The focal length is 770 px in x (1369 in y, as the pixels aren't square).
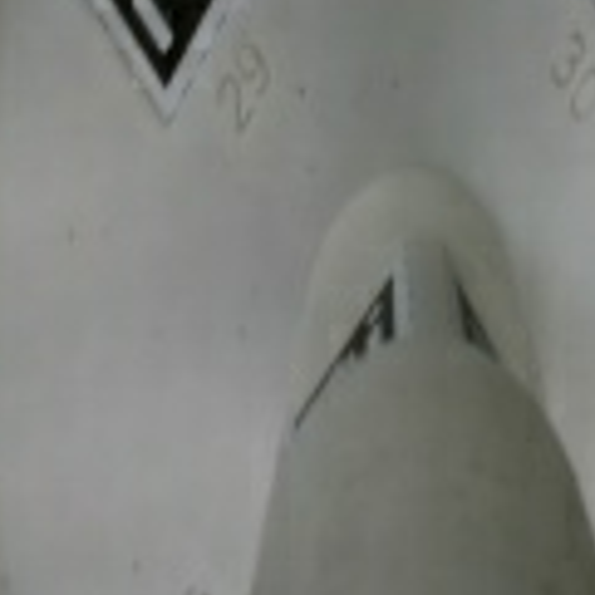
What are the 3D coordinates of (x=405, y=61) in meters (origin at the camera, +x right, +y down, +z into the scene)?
(0.019, -0.024, 0.137)

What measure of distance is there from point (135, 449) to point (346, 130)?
5.5cm

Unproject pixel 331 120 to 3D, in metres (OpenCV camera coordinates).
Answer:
(0.006, -0.018, 0.140)

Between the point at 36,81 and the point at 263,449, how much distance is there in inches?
2.20

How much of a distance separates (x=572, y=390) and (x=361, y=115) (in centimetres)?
5.0

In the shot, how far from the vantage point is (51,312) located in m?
0.152

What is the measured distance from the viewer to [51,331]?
0.153 meters

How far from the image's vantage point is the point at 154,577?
0.527 ft

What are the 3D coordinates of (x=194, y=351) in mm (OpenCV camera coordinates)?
(-20, 6, 151)

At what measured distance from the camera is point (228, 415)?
0.153m

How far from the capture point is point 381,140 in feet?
0.459

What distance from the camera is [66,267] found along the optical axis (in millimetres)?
150

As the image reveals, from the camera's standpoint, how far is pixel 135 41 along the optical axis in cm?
14.1

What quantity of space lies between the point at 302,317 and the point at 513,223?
4.1 cm

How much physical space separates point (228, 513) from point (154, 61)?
0.051 m

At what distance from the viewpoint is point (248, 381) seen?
15.1 cm

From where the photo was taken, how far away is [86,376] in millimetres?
154
